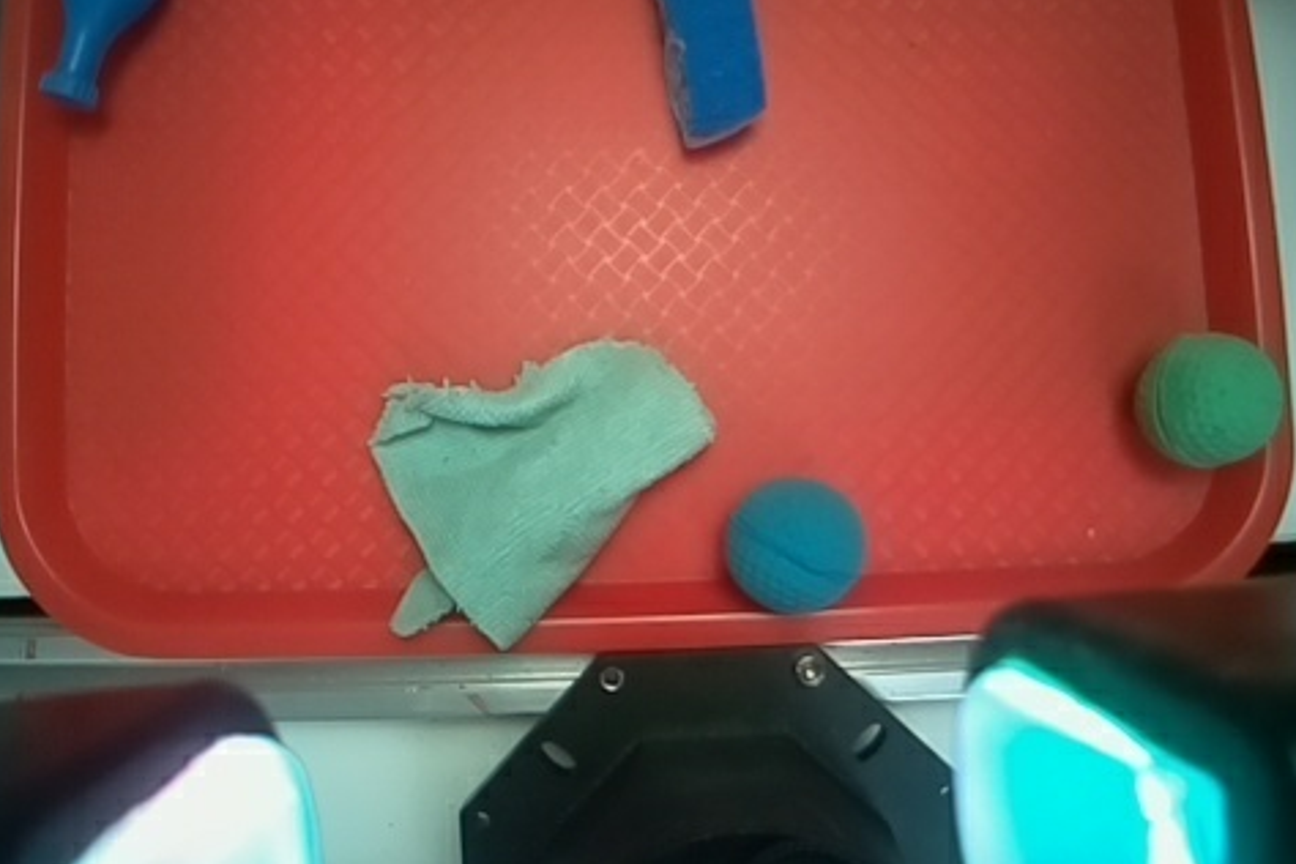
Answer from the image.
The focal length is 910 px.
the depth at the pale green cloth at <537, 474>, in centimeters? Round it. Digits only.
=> 27
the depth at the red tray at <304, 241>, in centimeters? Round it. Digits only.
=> 29
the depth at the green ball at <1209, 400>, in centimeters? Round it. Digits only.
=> 27
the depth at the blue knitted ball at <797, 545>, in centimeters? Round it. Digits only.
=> 27
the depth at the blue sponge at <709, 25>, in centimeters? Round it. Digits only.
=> 27
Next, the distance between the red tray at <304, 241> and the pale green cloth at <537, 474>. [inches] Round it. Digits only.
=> 4
